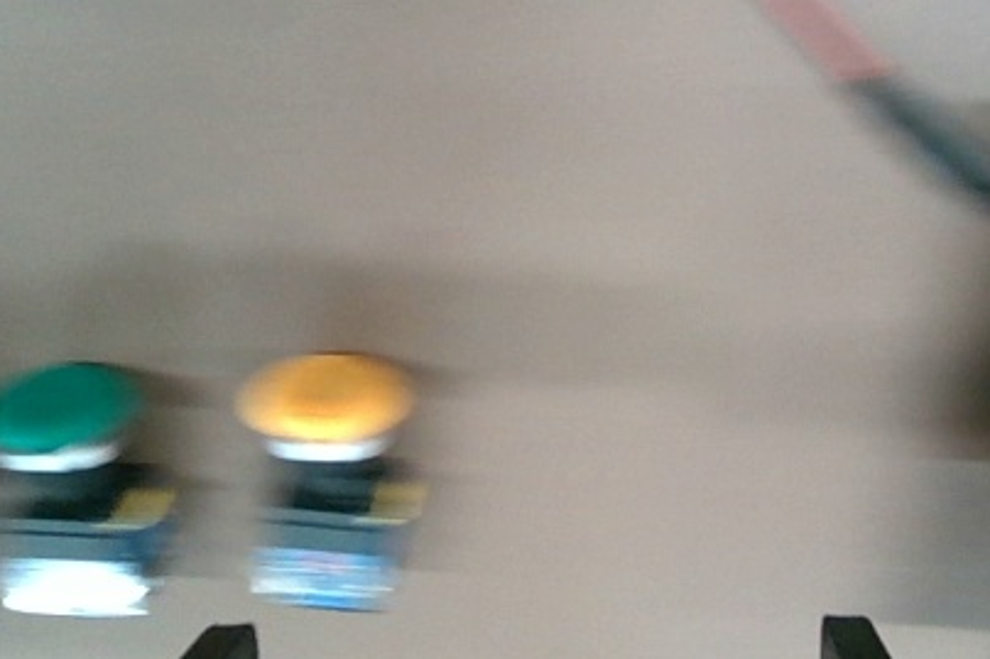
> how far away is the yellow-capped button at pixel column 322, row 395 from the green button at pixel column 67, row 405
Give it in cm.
About 7.8 cm, straight-line.
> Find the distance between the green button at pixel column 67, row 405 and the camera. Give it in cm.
27.9 cm, roughly.
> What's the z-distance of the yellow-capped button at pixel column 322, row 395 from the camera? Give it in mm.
Estimated at 274 mm.
